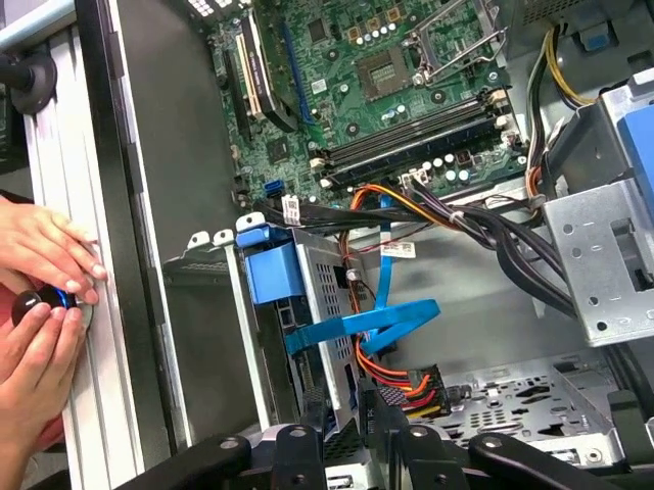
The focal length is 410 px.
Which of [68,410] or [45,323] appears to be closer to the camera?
[45,323]

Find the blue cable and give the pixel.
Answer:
(380, 319)

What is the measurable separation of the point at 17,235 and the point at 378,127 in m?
0.413

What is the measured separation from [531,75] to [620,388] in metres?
0.235

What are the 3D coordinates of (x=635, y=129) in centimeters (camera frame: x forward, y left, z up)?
(15.3, -11.9, 4.7)

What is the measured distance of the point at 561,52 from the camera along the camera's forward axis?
315 millimetres

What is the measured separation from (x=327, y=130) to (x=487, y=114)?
135 millimetres

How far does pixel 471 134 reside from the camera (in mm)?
304

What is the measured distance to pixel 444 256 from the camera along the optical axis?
0.340m

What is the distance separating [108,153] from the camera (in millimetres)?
237

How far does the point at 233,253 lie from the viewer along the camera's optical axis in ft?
0.740

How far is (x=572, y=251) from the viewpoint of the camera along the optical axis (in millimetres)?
164

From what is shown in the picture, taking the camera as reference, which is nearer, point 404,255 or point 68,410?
point 404,255

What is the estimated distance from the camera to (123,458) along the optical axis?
1.416 feet

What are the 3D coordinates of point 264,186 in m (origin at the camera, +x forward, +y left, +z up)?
(0.375, 0.056, 0.060)

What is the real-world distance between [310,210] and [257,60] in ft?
0.427

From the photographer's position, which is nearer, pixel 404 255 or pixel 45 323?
pixel 404 255

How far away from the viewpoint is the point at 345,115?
0.360 meters
